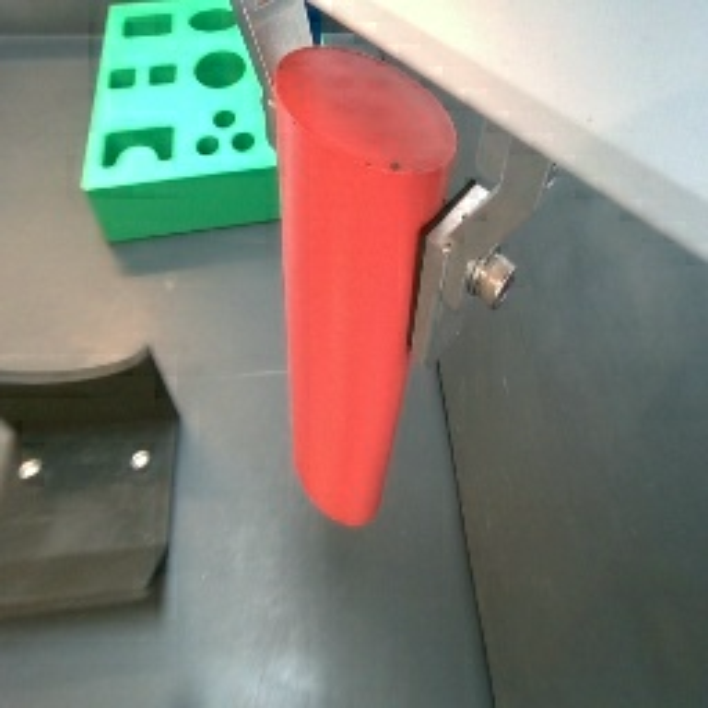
From the viewpoint of this photo, pixel (261, 640) is 11 inches away.
The depth of pixel (272, 283) exceeds that of pixel (23, 499) by 4 inches.
The depth of pixel (26, 192) is 17 inches.
Pixel (42, 297) has a depth from the camera of 15 inches.
Of pixel (582, 493) and pixel (457, 394), the lower depth value goes to pixel (582, 493).
